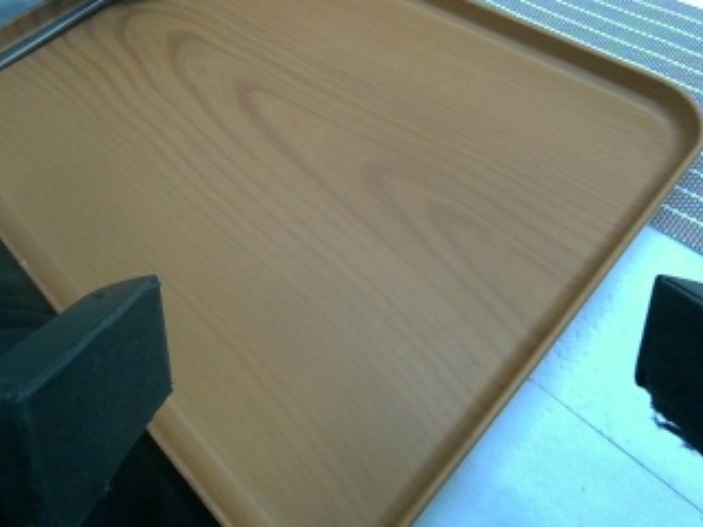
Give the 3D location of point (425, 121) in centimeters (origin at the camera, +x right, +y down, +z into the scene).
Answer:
(3.7, -7.2, 24.1)

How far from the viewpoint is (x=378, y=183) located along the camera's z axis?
0.225 metres

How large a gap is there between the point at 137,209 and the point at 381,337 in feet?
0.448

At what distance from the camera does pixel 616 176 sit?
0.696 feet

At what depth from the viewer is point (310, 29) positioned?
11.37 inches

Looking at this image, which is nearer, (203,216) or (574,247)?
(574,247)

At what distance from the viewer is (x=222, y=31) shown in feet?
0.978

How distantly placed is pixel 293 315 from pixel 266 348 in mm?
17

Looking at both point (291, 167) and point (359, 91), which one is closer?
point (291, 167)

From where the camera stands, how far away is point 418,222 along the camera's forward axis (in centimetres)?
21.1

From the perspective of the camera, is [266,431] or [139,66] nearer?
[266,431]

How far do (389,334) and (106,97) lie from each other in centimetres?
22.1

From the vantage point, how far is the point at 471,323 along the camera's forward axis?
7.31 inches

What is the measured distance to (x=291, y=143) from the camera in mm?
244

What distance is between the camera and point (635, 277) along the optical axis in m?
0.191

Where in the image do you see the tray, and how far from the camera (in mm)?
(313, 220), 219 mm

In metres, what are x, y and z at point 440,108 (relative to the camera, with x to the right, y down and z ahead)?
(0.046, -0.080, 0.244)

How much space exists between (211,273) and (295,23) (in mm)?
176
